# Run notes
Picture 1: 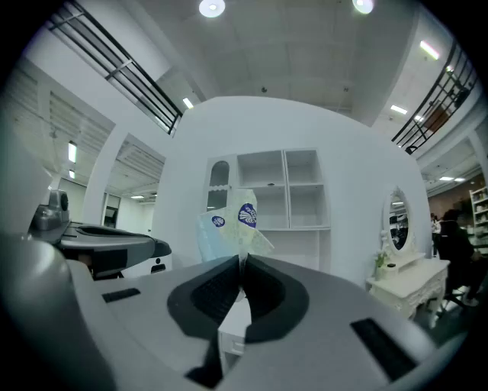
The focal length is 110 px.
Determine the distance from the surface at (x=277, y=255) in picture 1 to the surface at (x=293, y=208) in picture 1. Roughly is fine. Roughly 0.4 m
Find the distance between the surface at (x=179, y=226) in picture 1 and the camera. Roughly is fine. Roughly 1.2 m
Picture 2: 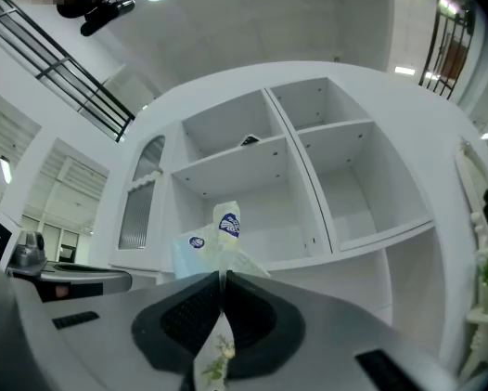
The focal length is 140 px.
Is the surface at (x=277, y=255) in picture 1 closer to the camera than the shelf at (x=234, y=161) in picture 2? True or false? False
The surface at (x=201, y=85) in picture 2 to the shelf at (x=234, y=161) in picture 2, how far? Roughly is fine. Roughly 1.6 m
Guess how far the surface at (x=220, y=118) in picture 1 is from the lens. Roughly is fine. Roughly 1.6 m
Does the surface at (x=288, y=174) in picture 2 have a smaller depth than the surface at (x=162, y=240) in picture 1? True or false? True
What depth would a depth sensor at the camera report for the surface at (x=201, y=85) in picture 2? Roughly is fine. Roughly 1.4 m
